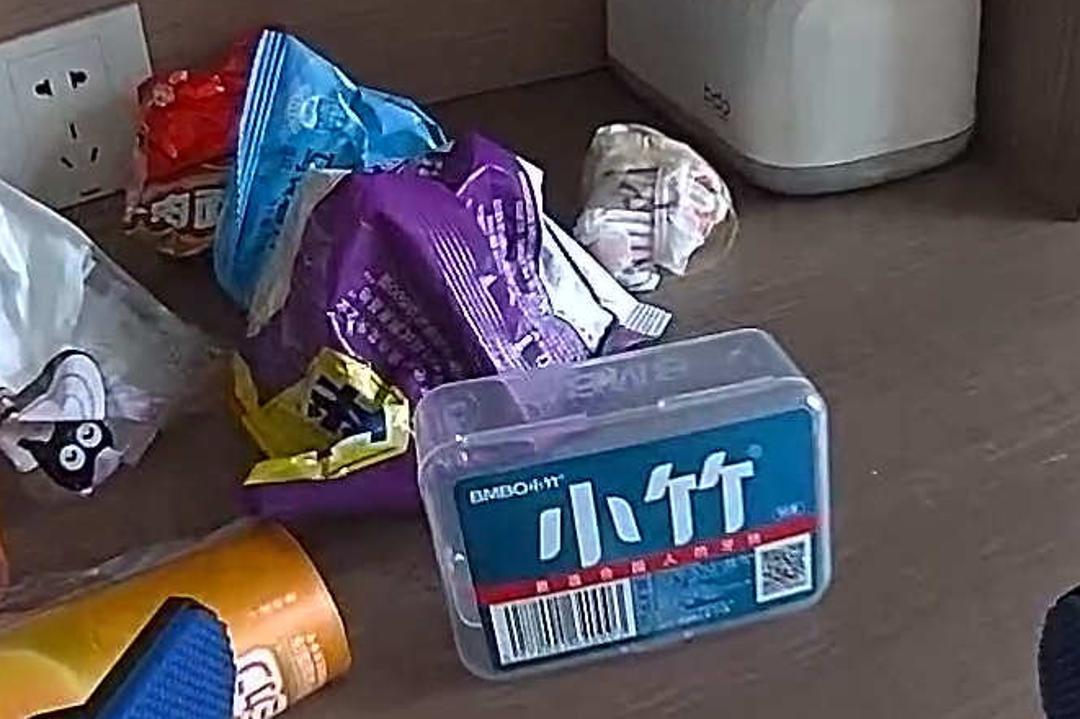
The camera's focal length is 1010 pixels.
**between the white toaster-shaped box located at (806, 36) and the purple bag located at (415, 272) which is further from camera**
the white toaster-shaped box

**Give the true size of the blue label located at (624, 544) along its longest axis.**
around 0.073m

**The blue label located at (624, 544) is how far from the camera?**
around 0.198m

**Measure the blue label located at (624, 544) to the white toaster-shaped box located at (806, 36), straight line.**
around 0.212m

